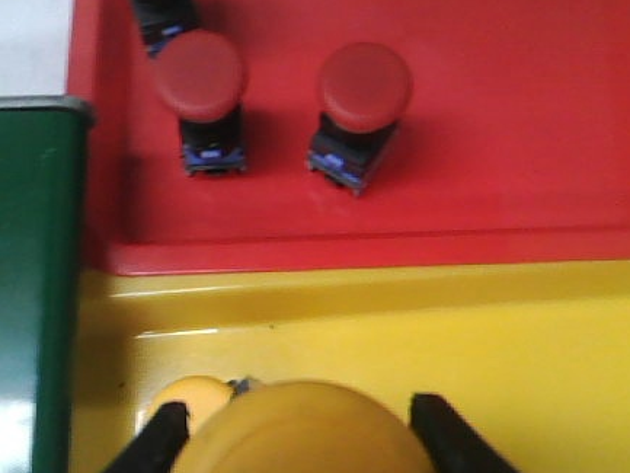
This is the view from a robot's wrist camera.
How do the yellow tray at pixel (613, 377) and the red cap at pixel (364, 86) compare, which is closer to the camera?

the red cap

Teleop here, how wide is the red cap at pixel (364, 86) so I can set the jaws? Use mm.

Probably around 37 mm.

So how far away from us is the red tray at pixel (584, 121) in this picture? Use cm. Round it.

I'd say 37 cm.

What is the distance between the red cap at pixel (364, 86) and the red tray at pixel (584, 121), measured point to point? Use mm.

Approximately 144 mm.

